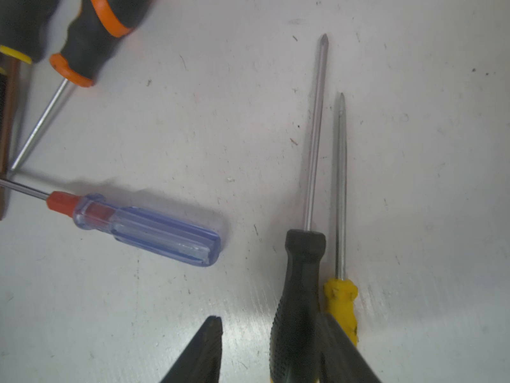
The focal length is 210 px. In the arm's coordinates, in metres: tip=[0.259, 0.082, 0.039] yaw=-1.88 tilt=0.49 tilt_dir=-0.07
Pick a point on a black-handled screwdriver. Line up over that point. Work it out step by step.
Black-handled screwdriver: at (296, 298)
Going straight down, the gripper lands at: (261, 295)
Error right in the image: about 0.018 m
Error up in the image: about 0.009 m
Image right, in the arm's axes = (cos(yaw), sin(yaw)) = (cos(-1.88), sin(-1.88)) = (-0.304, -0.953)
Image up, in the arm's axes = (-sin(yaw), cos(yaw)) = (0.953, -0.304)
Move = error right * image right + error up * image up = 0.018 * (-0.304, -0.953) + 0.009 * (0.953, -0.304) = (0.003, -0.020) m
Target = tip + move = (0.259, 0.082) + (0.003, -0.020) = (0.262, 0.062) m
Length of the move = sqrt(0.003^2 + (-0.020)^2) = 0.02022 m
Already lined up (within 0.02 m)? 0.02022 >= 0.02, so no
